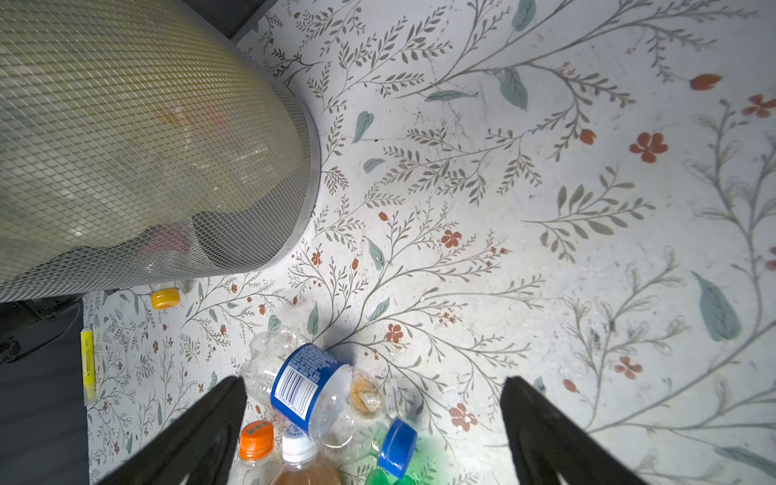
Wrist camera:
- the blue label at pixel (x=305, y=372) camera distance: 21.7 centimetres
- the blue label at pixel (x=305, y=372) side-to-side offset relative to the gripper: left by 5.8 centimetres
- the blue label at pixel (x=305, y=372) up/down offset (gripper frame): down by 9.9 centimetres
